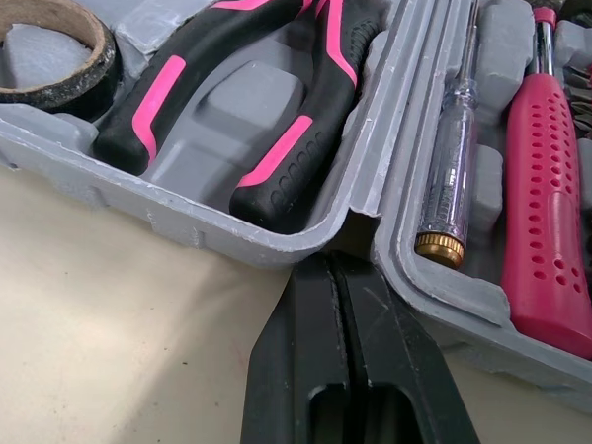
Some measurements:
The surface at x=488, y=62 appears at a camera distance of 13 cm.
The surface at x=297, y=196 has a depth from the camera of 9 cm.
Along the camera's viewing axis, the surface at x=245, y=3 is 11 cm out.
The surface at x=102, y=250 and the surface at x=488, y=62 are 13 cm apart.
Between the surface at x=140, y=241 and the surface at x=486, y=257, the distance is 9 cm.
